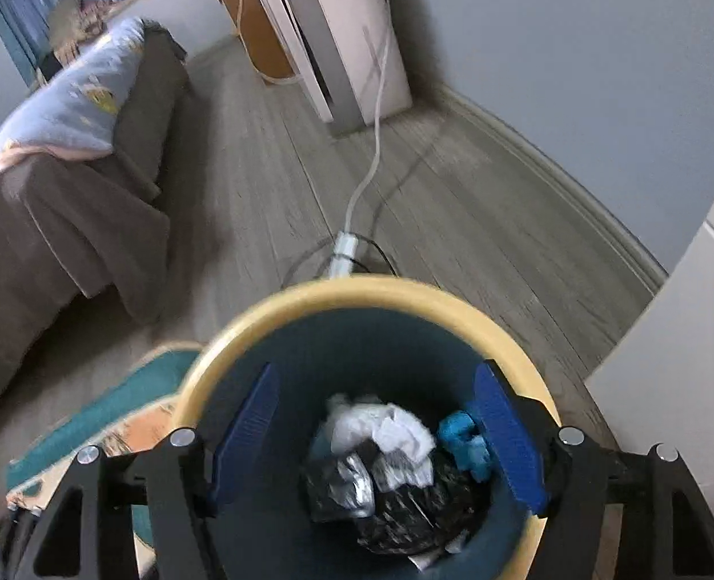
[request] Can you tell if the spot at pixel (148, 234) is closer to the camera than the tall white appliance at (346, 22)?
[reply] no
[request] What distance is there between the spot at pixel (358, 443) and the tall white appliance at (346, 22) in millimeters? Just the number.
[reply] 782
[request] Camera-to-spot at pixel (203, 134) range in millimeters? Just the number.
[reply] 1174
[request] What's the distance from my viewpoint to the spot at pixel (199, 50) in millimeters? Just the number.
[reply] 2221
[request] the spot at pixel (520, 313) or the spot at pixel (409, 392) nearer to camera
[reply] spot at pixel (409, 392)
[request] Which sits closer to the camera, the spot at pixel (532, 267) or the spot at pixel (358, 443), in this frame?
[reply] spot at pixel (358, 443)
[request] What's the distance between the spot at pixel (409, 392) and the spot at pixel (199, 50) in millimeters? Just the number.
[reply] 3143
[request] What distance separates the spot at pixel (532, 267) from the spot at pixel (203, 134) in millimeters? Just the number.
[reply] 1244
